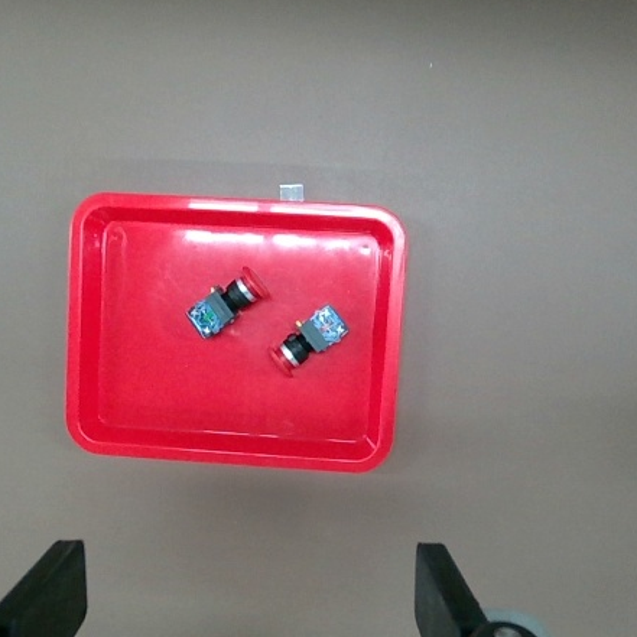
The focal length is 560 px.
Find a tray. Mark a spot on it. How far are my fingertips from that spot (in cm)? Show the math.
Where the fingertips would meet: pixel (252, 554), depth ≈ 16.4 cm
Tray: pixel (156, 390), depth ≈ 59.3 cm
Ahead = object depth - fingertip depth = 59.3 - 16.4 = 42.9 cm
Right of the fingertips ≈ -12.8 cm
Down from the fingertips ≈ -1.2 cm
Distance = √(ahead² + right² + down²) = √(42.9² + (-12.8)² + (-1.2)²) = 44.8 cm
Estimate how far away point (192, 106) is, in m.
0.57
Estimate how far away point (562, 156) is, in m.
0.55
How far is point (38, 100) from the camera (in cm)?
57.7
